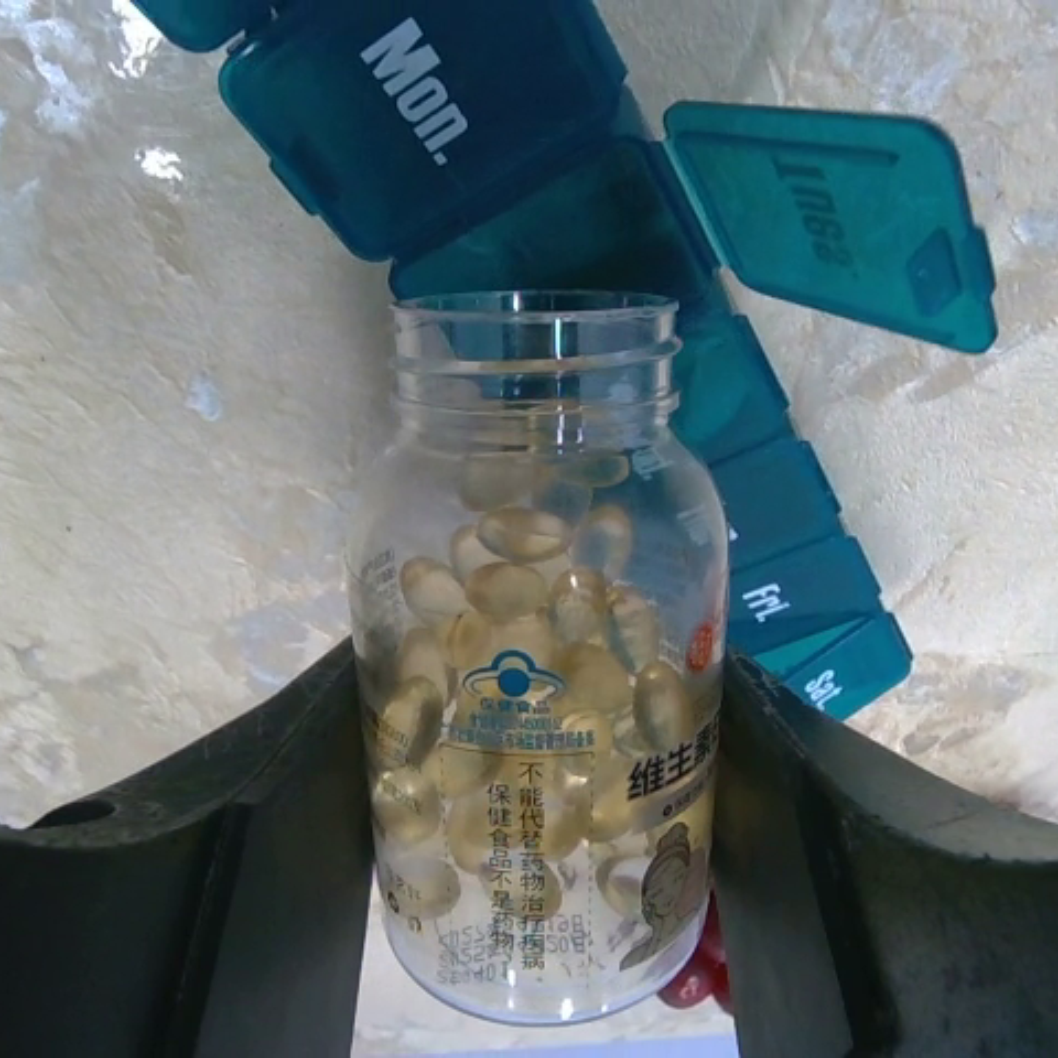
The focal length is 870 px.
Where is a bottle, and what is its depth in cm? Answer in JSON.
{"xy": [538, 556], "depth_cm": 9.5}
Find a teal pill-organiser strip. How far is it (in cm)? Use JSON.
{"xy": [470, 142], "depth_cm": 9.9}
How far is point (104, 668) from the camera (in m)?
0.203
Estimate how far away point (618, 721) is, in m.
0.101
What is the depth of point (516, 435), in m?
0.095
